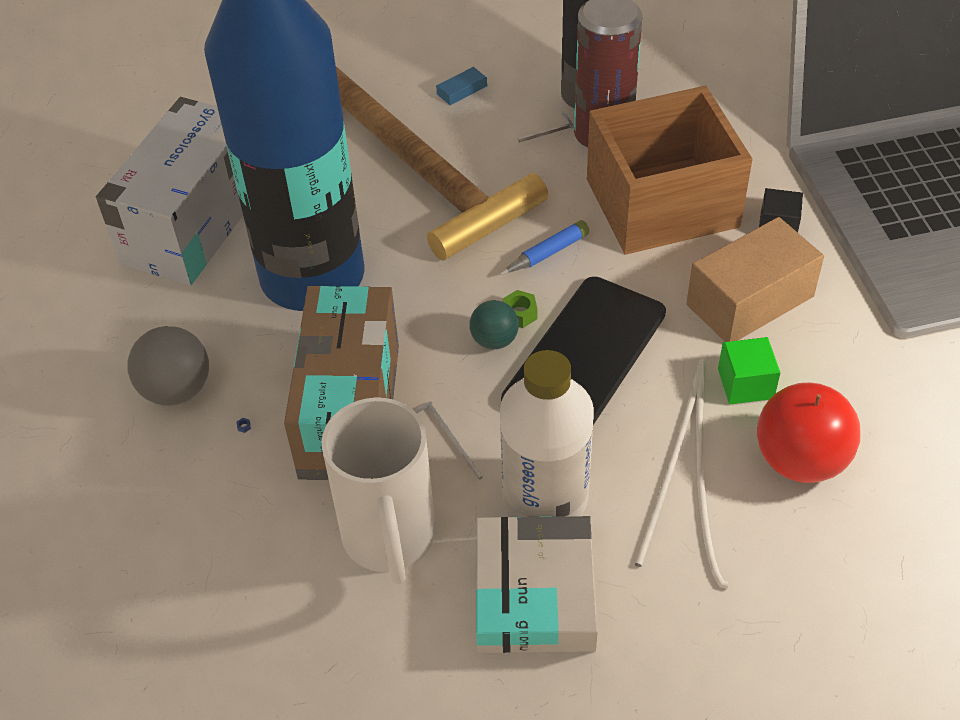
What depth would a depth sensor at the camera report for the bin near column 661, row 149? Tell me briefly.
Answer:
About 112.9 centimetres from the camera.
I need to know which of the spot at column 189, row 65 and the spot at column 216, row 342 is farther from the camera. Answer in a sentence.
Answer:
The spot at column 189, row 65 is further.
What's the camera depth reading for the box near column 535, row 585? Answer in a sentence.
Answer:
I'd say 85.7 centimetres.
